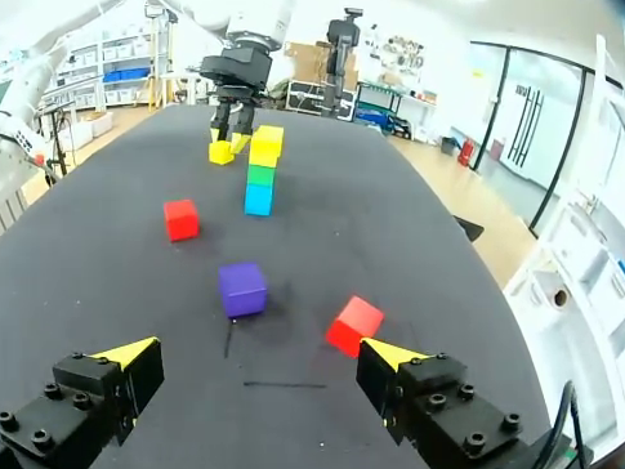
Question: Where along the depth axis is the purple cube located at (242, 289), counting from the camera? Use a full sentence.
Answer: Measured from the camera, the purple cube located at (242, 289) is 0.19m away.

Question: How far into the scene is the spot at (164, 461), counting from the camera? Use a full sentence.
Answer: The estimated depth of the spot at (164, 461) from the camera is 0.10m.

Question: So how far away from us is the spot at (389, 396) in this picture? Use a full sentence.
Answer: Measured from the camera, the spot at (389, 396) is 0.08m away.

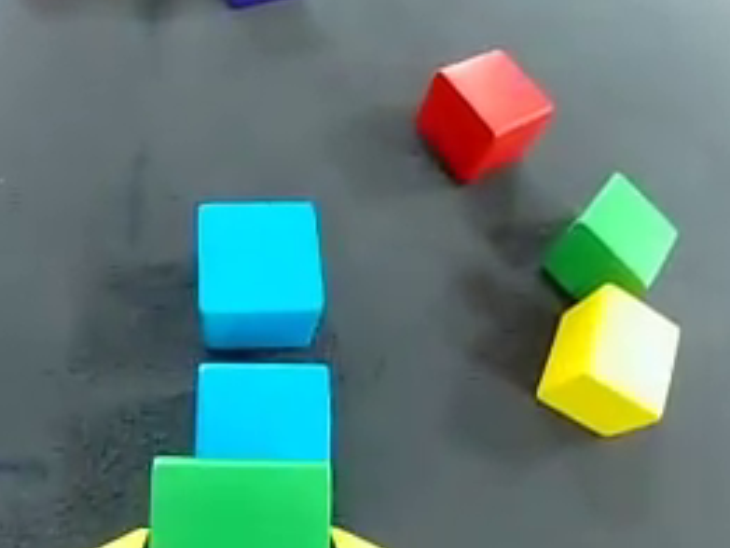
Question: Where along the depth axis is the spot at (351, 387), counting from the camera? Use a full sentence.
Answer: Measured from the camera, the spot at (351, 387) is 0.17m away.

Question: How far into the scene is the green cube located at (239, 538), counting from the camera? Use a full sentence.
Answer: The estimated depth of the green cube located at (239, 538) from the camera is 0.09m.

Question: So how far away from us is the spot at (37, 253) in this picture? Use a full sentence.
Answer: Measured from the camera, the spot at (37, 253) is 0.16m away.

